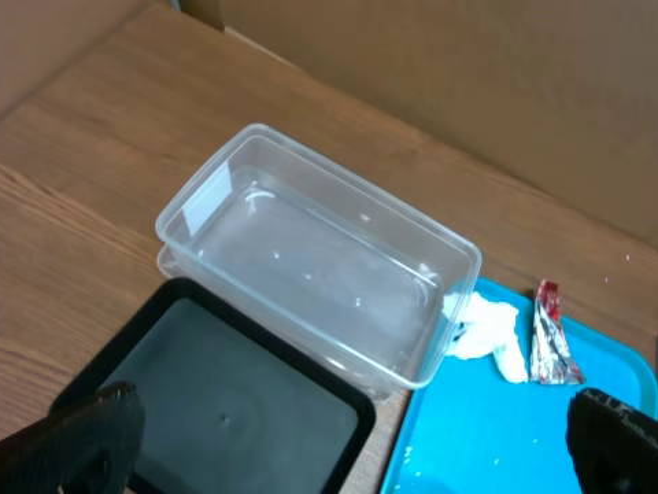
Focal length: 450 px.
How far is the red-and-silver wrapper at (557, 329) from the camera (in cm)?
56.4
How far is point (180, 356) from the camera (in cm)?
47.9
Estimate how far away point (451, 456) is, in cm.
49.4
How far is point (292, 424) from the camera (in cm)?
47.1
